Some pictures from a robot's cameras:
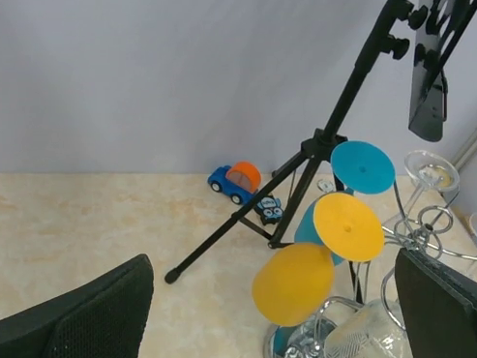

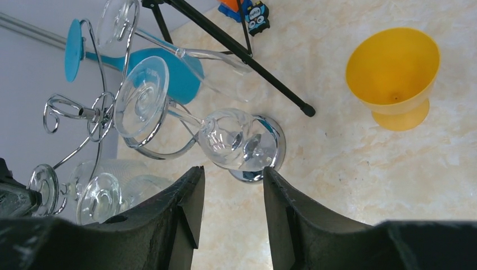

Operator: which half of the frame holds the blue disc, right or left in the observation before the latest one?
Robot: right
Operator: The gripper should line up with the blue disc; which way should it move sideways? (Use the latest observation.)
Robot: left
